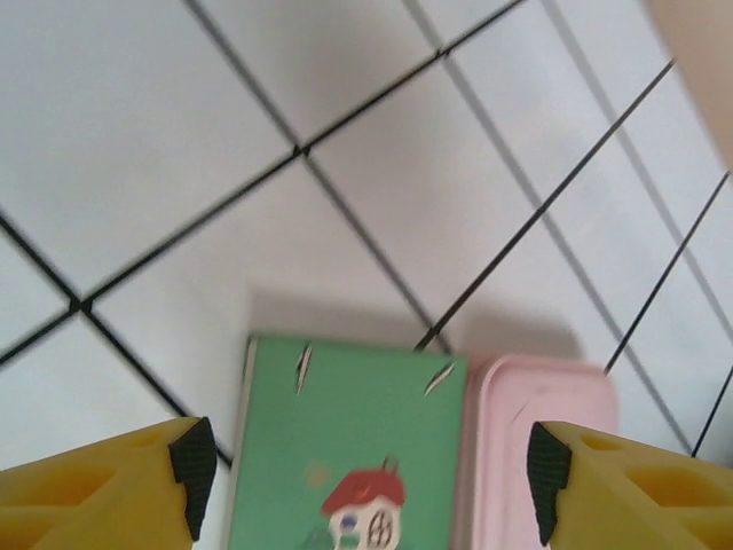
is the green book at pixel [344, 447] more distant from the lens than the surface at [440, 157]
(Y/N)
N
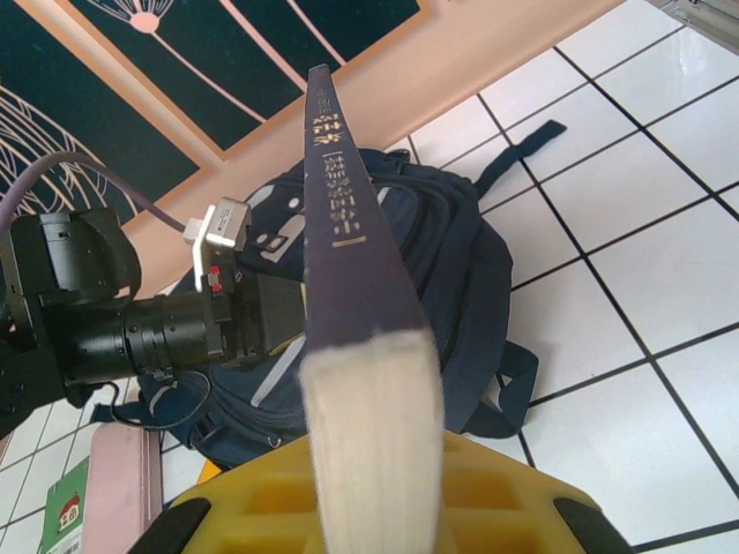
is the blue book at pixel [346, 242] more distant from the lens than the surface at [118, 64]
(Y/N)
N
